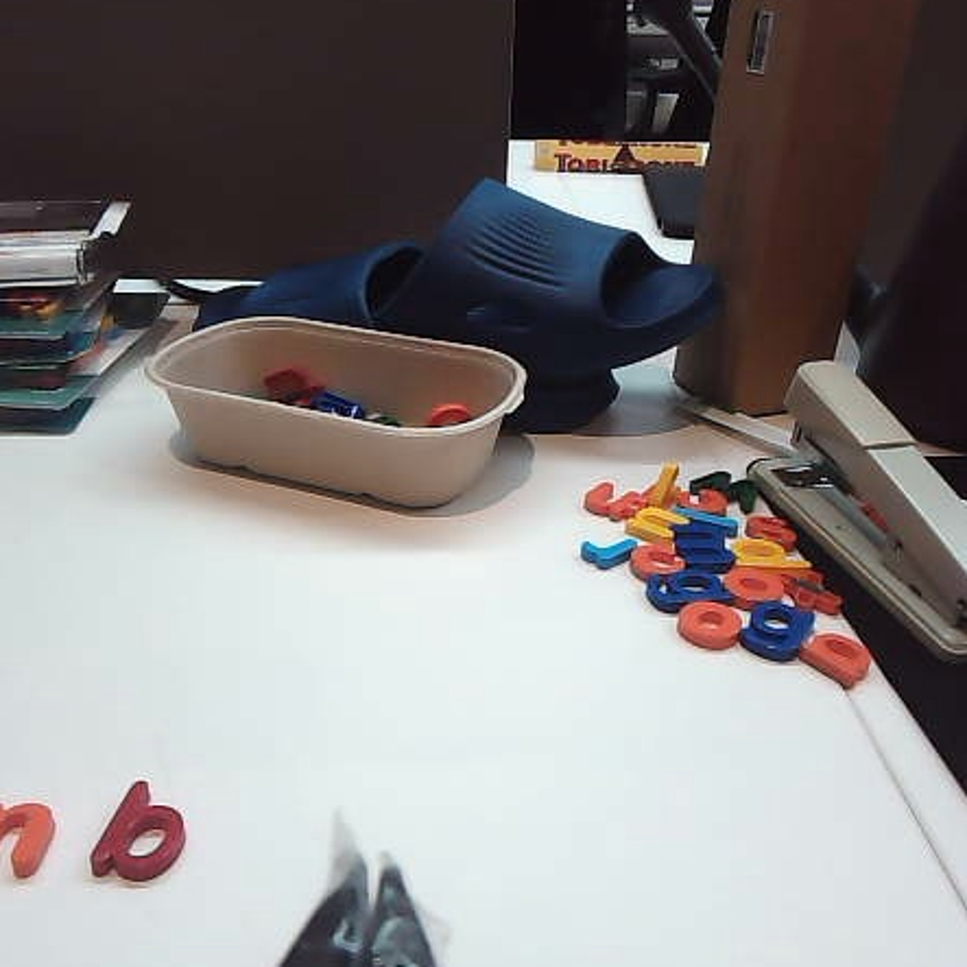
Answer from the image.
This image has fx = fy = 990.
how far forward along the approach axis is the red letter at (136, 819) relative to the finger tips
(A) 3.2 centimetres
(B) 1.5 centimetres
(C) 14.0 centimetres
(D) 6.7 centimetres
(C)
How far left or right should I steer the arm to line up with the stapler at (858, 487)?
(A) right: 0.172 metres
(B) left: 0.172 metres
(A)
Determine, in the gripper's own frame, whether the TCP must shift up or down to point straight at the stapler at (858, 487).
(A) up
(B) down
(B)
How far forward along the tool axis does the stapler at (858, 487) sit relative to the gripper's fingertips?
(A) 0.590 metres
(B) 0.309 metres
(B)
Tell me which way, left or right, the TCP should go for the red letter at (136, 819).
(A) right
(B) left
(B)
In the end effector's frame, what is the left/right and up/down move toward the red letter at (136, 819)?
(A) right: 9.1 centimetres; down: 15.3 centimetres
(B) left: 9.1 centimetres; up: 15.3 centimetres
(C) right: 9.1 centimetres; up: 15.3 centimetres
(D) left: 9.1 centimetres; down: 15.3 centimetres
(D)
